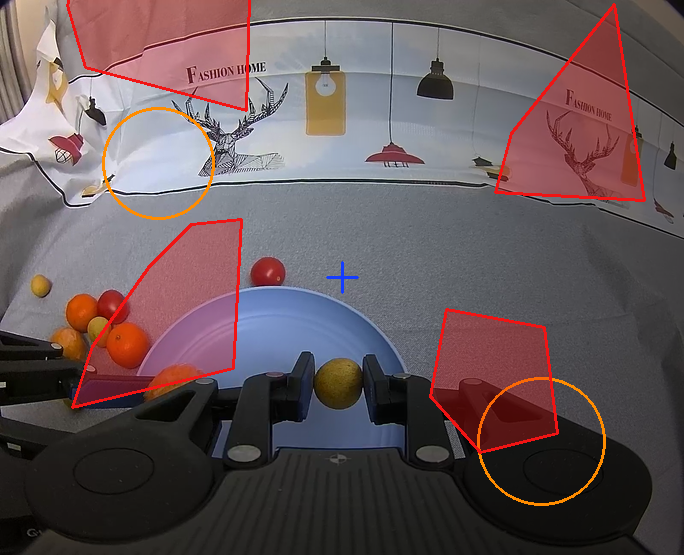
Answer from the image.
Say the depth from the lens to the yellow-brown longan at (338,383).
5.1 inches.
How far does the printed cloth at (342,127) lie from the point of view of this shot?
18.1 inches.
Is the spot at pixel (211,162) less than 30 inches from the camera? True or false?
True.
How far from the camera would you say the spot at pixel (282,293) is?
10.1 inches.
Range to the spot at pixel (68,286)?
11.0 inches.
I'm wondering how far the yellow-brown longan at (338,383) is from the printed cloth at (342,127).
17.2 inches.
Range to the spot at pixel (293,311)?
10.1 inches.
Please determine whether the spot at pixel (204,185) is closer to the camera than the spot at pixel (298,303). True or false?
False.
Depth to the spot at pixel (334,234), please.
13.0 inches.
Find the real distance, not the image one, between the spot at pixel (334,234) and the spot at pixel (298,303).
4.1 inches.
